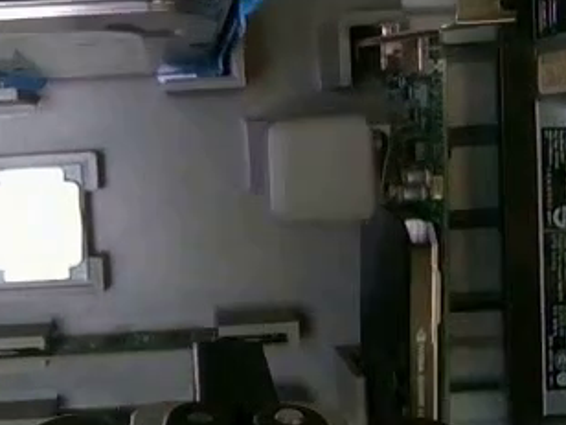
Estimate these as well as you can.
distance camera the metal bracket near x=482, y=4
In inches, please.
approximately 8.7 inches
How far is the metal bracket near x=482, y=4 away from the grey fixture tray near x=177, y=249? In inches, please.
approximately 6.9 inches
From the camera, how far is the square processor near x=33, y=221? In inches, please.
approximately 12.2 inches
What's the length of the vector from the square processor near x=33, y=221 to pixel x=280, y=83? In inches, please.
approximately 5.0 inches
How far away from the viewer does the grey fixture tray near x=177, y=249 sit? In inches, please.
approximately 13.1 inches
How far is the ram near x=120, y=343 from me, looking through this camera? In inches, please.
approximately 12.9 inches
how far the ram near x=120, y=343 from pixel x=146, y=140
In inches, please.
approximately 3.6 inches
